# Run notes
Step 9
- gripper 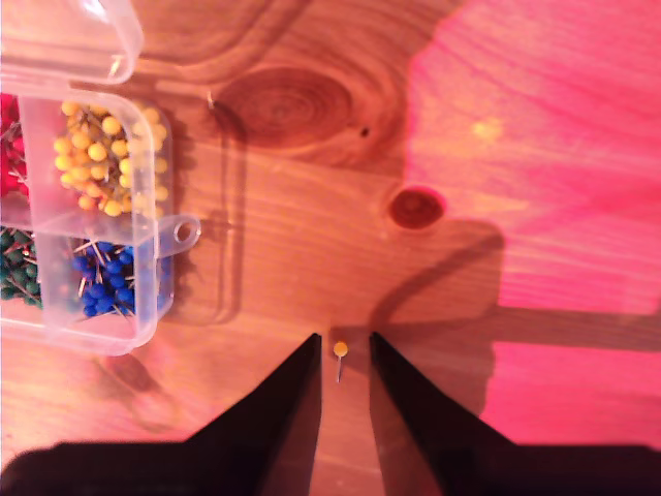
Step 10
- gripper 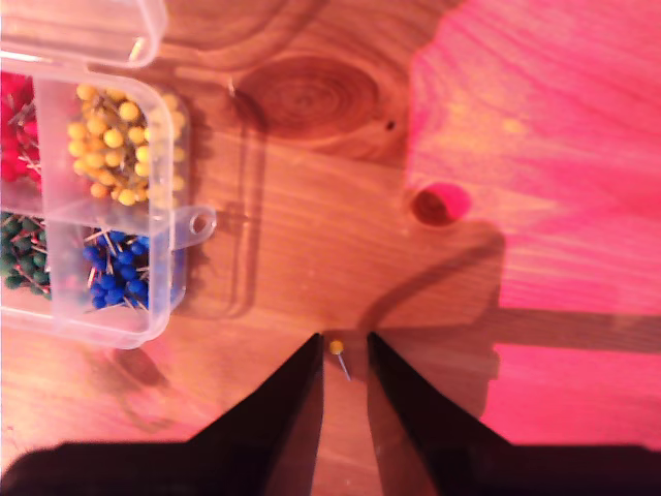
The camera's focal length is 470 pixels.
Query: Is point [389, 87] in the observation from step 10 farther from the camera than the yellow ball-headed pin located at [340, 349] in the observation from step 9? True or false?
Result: false
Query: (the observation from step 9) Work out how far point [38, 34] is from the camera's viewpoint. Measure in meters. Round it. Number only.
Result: 0.11
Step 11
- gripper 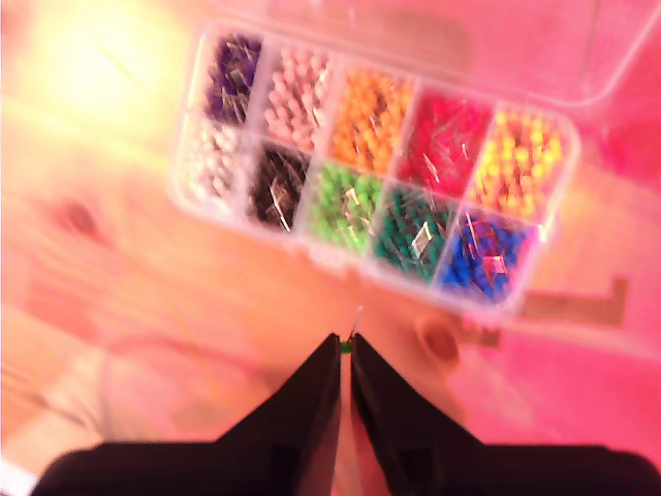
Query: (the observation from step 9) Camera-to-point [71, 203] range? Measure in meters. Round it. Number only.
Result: 0.11
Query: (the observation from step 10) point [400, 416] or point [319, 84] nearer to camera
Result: point [400, 416]
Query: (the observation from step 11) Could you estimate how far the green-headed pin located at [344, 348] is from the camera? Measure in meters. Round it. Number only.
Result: 0.12
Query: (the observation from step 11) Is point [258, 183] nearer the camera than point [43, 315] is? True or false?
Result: true
